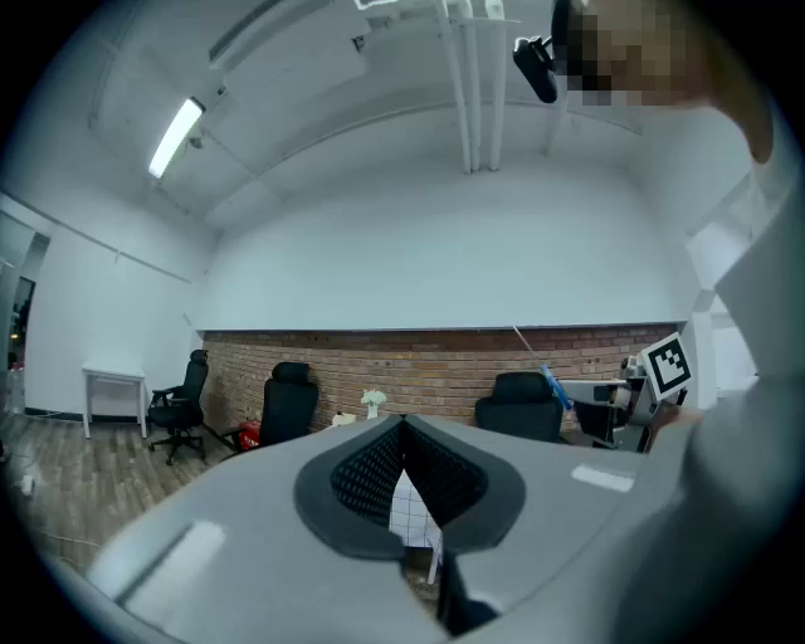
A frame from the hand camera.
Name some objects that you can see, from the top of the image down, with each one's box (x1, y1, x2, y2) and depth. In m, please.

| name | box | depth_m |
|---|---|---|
| black office chair | [219, 362, 318, 452] | 1.293 |
| black office chair | [475, 372, 564, 443] | 0.916 |
| white flower | [361, 390, 387, 406] | 1.041 |
| red bag | [238, 420, 260, 450] | 1.254 |

